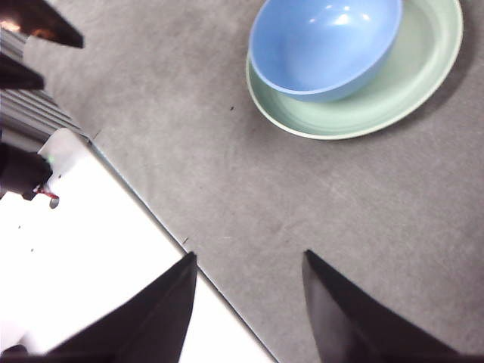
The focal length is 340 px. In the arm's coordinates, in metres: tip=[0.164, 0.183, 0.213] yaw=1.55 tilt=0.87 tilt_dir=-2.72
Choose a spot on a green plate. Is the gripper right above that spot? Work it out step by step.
Green plate: pixel (420, 60)
Where the gripper would land: (353, 297)
Gap right in the picture ≈ 0.084 m
Gap up in the picture ≈ 0.196 m
Picture right, in the arm's axes = (cos(yaw), sin(yaw)) = (cos(1.55), sin(1.55)) = (0.021, 1.000)
Picture up, in the arm's axes = (-sin(yaw), cos(yaw)) = (-1.000, 0.021)
Move = gap right · picture right + gap up · picture up = 0.084 · (0.021, 1.000) + 0.196 · (-1.000, 0.021) = (-0.194, 0.088) m
Target = tip + move = (0.164, 0.183) + (-0.194, 0.088) = (-0.030, 0.271) m
Distance to move = √((-0.194)² + 0.088²) = 0.213 m
Lined up (within 0.02 m)? 0.213 ≥ 0.02, so no
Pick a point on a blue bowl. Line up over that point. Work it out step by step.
Blue bowl: pixel (316, 51)
Where the gripper would land: (353, 297)
Gap right in the picture ≈ -0.007 m
Gap up in the picture ≈ 0.247 m
Picture right, in the arm's axes = (cos(yaw), sin(yaw)) = (cos(1.55), sin(1.55)) = (0.021, 1.000)
Picture up, in the arm's axes = (-sin(yaw), cos(yaw)) = (-1.000, 0.021)
Move = gap right · picture right + gap up · picture up = -0.007 · (0.021, 1.000) + 0.247 · (-1.000, 0.021) = (-0.247, -0.002) m
Target = tip + move = (0.164, 0.183) + (-0.247, -0.002) = (-0.083, 0.181) m
Distance to move = √((-0.247)² + (-0.002)²) = 0.247 m
Lined up to begin with (within 0.02 m)? 0.247 ≥ 0.02, so no
